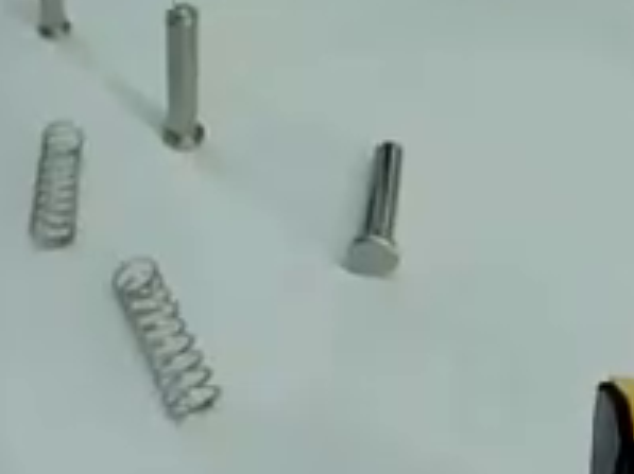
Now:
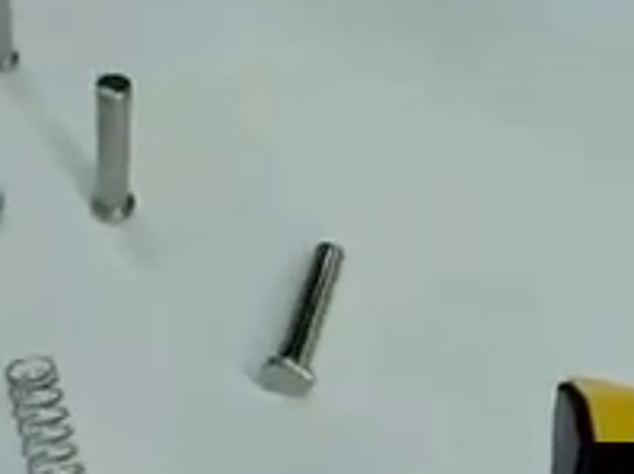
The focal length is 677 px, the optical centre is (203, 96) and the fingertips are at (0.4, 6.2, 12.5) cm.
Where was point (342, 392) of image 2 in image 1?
[423, 268]
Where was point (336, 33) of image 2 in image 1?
out of view
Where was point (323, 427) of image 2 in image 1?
[411, 299]
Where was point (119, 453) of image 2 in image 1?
[229, 347]
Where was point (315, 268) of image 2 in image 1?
[381, 165]
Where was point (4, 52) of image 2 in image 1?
[56, 22]
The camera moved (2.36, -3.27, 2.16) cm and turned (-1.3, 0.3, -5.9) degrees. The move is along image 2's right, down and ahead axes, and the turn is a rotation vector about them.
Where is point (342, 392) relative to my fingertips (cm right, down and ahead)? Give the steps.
Match in image 1: (423, 268)
Lens distortion: too large to triangulate
Depth ≈ 19.5 cm
Right of the camera ≈ 4.4 cm
Down from the camera ≈ 9.3 cm
Offset = (right, down, depth) − fingertips = (4.4, 9.3, 19.5) − (0.4, 6.2, 12.5) = (4.0, 3.1, 7.0) cm
Between the fingers? no
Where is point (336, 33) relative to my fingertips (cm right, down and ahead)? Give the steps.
Match in image 1: out of view, so can't triangulate
Depth ≈ 36.8 cm
Right of the camera ≈ 7.4 cm
Down from the camera ≈ -3.5 cm
Offset = (right, down, depth) − fingertips = (7.4, -3.5, 36.8) − (0.4, 6.2, 12.5) = (7.0, -9.7, 24.3) cm
Between the fingers? no
